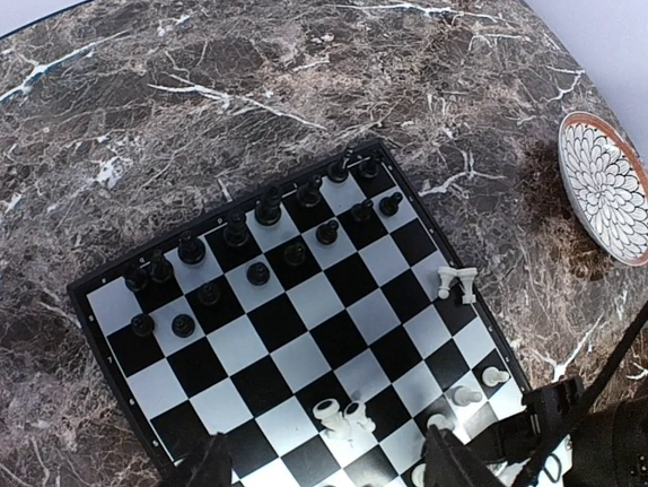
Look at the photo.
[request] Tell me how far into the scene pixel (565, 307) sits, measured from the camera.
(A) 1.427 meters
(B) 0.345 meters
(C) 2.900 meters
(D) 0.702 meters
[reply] (B) 0.345 meters
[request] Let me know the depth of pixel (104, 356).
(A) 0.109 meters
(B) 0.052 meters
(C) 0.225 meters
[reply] (C) 0.225 meters
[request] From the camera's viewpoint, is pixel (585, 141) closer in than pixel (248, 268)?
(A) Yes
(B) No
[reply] (B) No
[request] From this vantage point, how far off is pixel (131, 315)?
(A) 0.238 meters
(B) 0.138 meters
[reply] (A) 0.238 meters
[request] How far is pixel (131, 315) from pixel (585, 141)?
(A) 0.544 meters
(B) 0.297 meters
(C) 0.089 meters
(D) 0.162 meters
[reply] (A) 0.544 meters
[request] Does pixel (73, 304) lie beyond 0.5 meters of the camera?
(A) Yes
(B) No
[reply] (B) No
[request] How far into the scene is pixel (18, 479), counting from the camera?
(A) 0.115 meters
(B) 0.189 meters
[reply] (B) 0.189 meters
